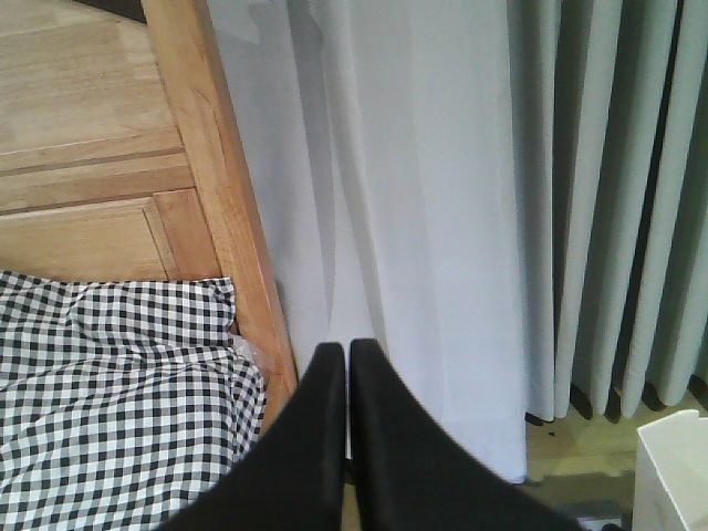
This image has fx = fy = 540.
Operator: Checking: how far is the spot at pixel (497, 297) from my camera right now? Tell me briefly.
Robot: Approximately 0.925 metres.
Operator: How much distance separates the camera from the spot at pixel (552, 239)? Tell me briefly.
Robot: 1.021 metres, roughly.
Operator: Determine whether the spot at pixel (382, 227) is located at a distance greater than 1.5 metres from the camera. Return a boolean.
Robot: false
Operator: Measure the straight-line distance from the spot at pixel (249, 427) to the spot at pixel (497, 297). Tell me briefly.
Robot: About 0.453 metres apart.
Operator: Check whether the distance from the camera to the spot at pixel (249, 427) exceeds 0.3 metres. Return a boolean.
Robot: true
